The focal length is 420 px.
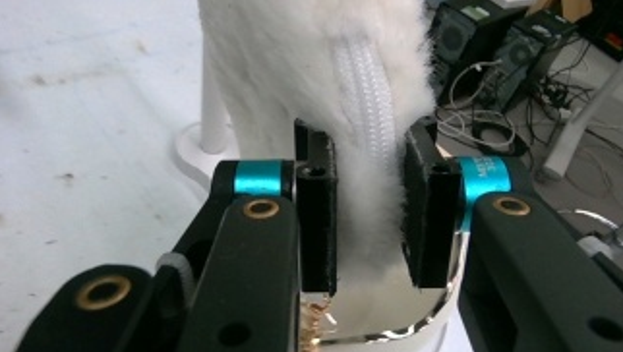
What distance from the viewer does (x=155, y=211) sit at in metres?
0.31

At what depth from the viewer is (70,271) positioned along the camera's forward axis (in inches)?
10.57

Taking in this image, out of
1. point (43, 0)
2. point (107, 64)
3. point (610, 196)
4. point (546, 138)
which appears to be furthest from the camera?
point (546, 138)

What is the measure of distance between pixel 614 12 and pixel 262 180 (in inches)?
108.62

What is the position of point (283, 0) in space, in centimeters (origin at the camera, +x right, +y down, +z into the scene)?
(-0.7, -4.4, 10.6)

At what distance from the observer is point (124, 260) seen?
0.919ft

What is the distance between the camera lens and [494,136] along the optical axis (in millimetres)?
1519

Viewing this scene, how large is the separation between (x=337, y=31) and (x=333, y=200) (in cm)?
4.4

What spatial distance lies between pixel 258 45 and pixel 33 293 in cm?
23.1

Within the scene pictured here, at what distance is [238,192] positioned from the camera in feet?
0.29

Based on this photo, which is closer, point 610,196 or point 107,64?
point 107,64

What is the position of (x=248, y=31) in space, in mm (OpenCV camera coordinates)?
(-17, -40, 117)

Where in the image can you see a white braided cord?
(366, 101)

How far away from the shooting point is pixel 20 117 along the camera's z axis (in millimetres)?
344

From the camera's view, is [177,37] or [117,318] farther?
[177,37]

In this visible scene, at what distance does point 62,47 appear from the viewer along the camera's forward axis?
41.2 centimetres

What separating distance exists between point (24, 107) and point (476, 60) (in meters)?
1.52

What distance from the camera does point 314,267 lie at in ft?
0.30
